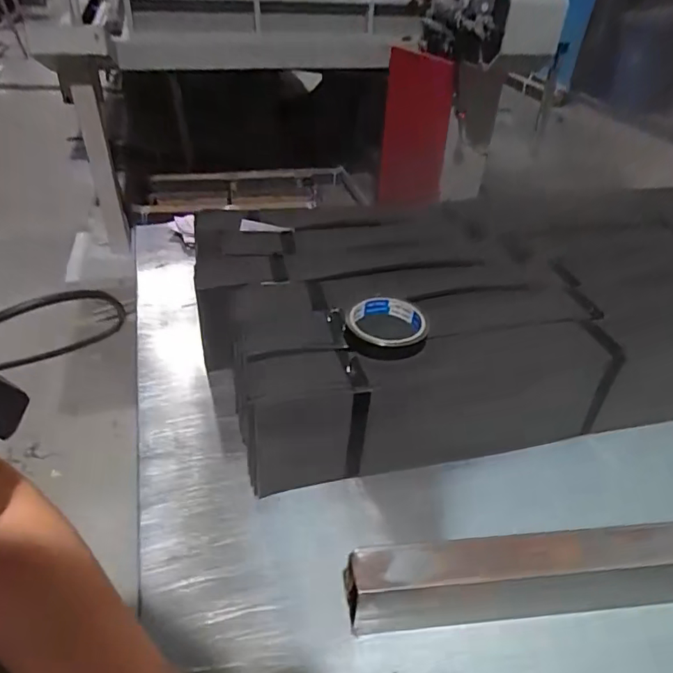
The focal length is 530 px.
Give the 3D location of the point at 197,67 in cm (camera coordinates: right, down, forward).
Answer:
(-59.7, -115.6, 225.9)

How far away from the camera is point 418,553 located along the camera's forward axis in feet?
1.451

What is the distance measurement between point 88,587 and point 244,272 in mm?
420

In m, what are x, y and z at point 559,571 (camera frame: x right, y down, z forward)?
(0.186, 0.196, 0.439)

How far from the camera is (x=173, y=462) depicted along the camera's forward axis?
0.597m

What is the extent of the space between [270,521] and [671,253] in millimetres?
641

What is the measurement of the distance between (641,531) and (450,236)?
1.375 feet

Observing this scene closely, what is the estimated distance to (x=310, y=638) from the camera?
45.7 cm

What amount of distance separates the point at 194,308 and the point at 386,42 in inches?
82.00

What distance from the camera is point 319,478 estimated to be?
1.896 feet

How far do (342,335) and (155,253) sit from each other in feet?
1.824

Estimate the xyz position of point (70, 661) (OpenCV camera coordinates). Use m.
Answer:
(-0.158, 0.193, 0.313)

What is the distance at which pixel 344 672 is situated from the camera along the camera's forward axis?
1.437 ft

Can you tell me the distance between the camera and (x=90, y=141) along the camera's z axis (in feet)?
6.712

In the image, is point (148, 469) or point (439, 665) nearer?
point (439, 665)

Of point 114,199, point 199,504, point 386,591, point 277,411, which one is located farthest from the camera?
point 114,199

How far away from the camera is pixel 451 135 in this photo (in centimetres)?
261.0

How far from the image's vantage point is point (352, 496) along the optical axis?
569 millimetres

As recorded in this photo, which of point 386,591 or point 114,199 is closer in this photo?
point 386,591

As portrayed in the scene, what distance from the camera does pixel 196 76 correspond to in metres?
2.329

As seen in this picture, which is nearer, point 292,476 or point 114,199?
point 292,476

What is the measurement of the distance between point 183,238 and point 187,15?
143.8 centimetres

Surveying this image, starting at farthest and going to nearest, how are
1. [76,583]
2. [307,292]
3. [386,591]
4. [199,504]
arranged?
1. [307,292]
2. [199,504]
3. [386,591]
4. [76,583]
